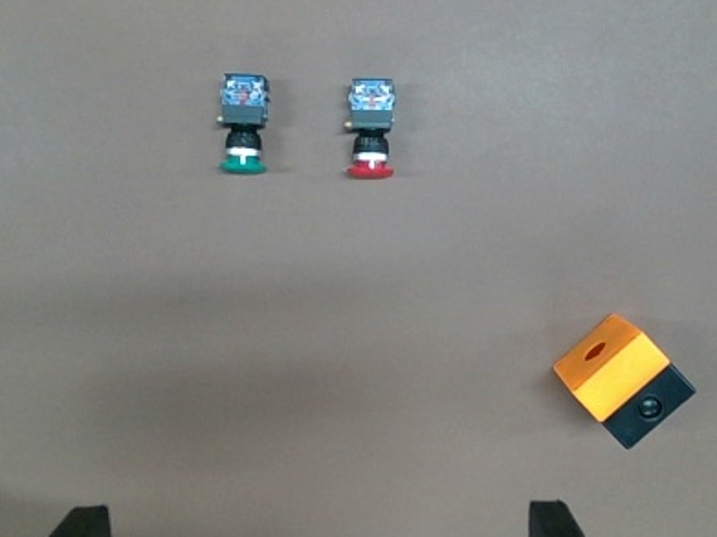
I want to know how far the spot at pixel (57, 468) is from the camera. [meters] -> 0.664 m
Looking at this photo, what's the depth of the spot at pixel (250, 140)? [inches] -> 23.2 in
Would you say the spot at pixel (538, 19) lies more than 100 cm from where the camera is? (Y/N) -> N
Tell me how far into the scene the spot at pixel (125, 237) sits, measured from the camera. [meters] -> 0.628 m
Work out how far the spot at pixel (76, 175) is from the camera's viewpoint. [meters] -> 0.623 m
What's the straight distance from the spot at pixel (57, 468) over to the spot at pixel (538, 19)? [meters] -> 0.588 m
